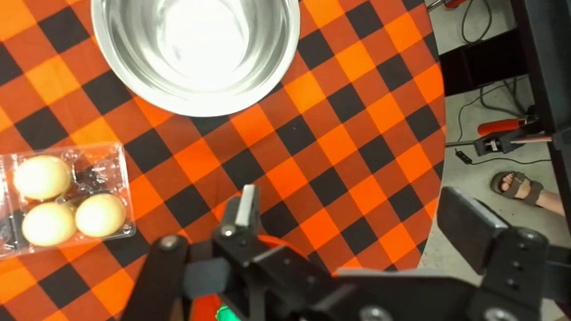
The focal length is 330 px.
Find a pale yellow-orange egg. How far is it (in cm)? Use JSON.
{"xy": [48, 226], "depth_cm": 31.0}
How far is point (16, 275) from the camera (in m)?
0.37
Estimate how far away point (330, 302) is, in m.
0.08
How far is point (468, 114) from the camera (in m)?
1.37
